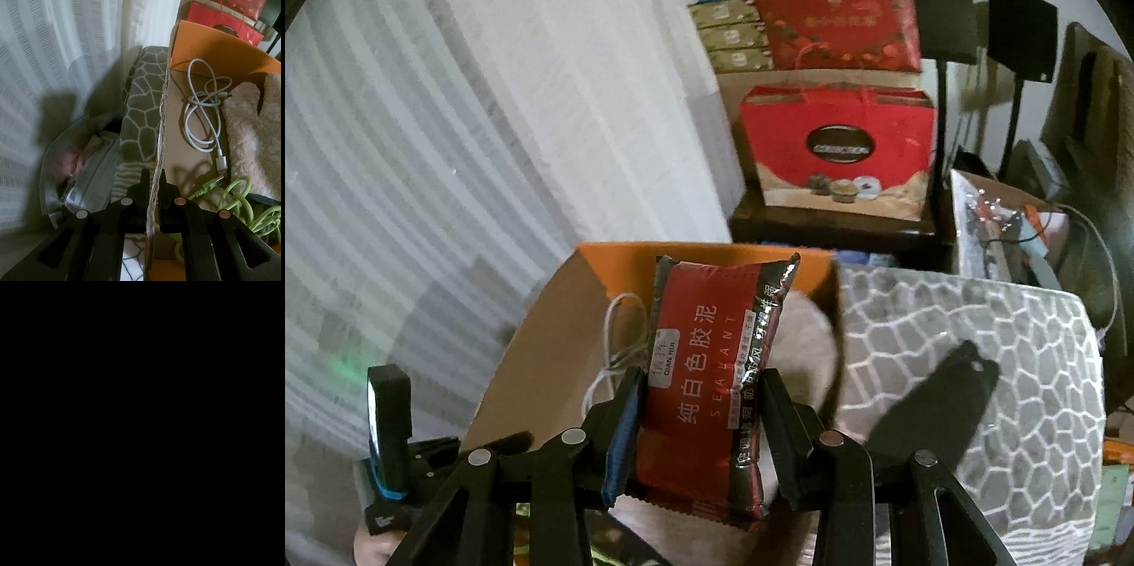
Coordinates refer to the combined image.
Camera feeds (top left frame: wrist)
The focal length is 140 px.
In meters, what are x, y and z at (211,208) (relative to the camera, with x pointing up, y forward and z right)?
(-0.080, 0.140, 0.082)

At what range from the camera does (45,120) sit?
26.2 cm

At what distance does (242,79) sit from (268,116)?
8.9 centimetres

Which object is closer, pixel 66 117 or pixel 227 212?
pixel 227 212

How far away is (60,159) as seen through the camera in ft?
1.220

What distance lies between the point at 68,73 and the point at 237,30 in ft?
1.961

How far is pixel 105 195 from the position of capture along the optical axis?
1.324 feet

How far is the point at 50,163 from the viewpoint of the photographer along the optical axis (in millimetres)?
320

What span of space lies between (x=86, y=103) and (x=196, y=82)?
0.279 meters

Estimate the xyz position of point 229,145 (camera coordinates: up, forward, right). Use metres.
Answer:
(-0.007, 0.158, 0.113)

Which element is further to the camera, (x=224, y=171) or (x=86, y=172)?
(x=86, y=172)

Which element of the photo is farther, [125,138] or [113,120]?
[113,120]

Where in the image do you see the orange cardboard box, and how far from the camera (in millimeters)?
(219, 42), 151 millimeters

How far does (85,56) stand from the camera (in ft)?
0.807

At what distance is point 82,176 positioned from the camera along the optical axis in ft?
1.408

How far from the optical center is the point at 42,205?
0.278m

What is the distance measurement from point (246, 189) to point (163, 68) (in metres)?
0.215

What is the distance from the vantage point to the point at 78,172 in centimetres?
44.8
